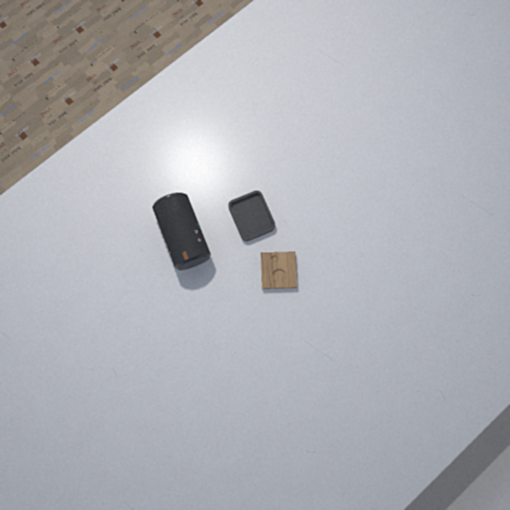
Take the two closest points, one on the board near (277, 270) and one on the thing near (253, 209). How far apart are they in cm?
2.9 cm
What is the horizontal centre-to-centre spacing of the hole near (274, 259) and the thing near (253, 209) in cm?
9.0 cm
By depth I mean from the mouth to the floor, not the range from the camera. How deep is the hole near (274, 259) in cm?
0.3 cm
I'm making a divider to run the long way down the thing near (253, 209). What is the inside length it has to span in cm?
7.0 cm
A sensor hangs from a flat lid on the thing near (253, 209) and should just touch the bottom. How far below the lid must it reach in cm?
0.8 cm
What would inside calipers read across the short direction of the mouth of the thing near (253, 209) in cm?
5.7 cm
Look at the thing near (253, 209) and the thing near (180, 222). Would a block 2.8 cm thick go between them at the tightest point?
Yes
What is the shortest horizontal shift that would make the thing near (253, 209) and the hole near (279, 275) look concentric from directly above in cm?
12.0 cm
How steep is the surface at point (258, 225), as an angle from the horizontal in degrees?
1 degree
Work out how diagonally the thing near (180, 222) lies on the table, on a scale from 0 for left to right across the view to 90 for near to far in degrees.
68 degrees
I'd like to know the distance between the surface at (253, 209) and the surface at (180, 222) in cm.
14.2 cm
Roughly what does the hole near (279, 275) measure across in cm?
2.5 cm
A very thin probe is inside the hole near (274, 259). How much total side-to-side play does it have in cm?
1.4 cm
